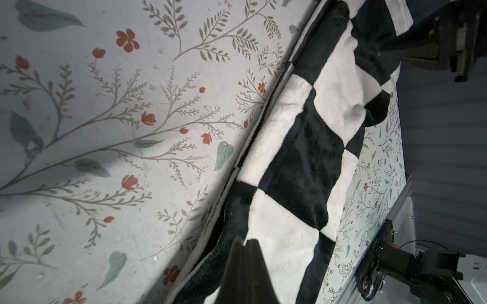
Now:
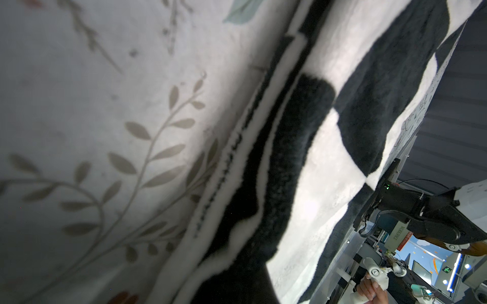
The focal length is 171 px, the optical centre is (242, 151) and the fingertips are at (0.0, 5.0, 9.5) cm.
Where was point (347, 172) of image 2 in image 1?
[293, 222]
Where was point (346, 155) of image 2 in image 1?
[285, 210]
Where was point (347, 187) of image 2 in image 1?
[297, 232]
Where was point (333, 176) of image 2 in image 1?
[280, 223]
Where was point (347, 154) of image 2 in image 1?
[286, 210]
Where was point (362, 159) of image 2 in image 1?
[300, 214]
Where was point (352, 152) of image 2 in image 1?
[289, 209]
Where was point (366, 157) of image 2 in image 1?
[302, 213]
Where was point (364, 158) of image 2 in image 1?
[301, 213]
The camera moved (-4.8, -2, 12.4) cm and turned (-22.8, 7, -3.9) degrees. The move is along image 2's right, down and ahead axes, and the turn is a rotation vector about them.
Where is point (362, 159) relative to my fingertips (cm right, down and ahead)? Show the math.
In image 1: (300, 214)
Lens distortion: small
With the camera's turn undone = (300, 214) rotated by (22.8, -7, 3.9) degrees = (273, 145)
Shift in x = 273 - 362 = -89 px
Pixels from centre = 273 - 242 = 31 px
Depth = (focal length * move right - pixels from centre * move ahead) / shift = (171 * (-4.8) - 31 * 12.4) / (-89) = (-820.8 - 384.4) / (-89) = -1205.2 / (-89) = 13.5 cm
Right of the camera = (x - centre x) * depth / focal length = (362 - 242) * 13.5 / 171 = 9.5 cm
Down from the camera = (y - centre y) * depth / focal length = (159 - 151) * 13.5 / 171 = 0.6 cm
From the fingertips = (right, down, depth) - fingertips = (9.5, 0.6, 13.5) - (0.0, 5.0, 9.5) = (9.5, -4.4, 4.0) cm
Is that point where the fingertips would close? no
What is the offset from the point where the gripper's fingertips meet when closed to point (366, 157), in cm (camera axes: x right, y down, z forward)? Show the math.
In image 1: (302, 213)
Lens distortion: small
With the camera's turn undone = (302, 213) rotated by (22.8, -7, 3.9) degrees = (275, 144)
Shift in x = 275 - 366 = -91 px
Pixels from centre = 275 - 242 = 33 px
Depth = (focal length * move right - pixels from centre * move ahead) / shift = (171 * (-4.8) - 33 * 12.4) / (-91) = (-820.8 - 409.2) / (-91) = -1230 / (-91) = 13.5 cm
Right of the camera = (x - centre x) * depth / focal length = (366 - 242) * 13.5 / 171 = 9.8 cm
Down from the camera = (y - centre y) * depth / focal length = (157 - 151) * 13.5 / 171 = 0.5 cm
From the fingertips = (right, down, depth) - fingertips = (9.8, 0.5, 13.5) - (0.0, 5.0, 9.5) = (9.8, -4.5, 4.0) cm
Is that point where the fingertips would close? no
